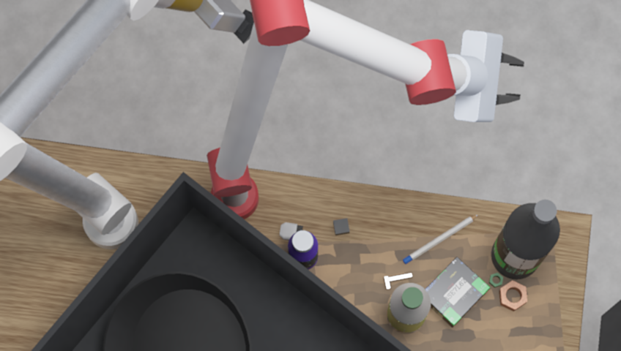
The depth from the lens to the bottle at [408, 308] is 2.09 metres.
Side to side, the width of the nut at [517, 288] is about 0.05 metres.
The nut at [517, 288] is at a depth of 2.22 metres.
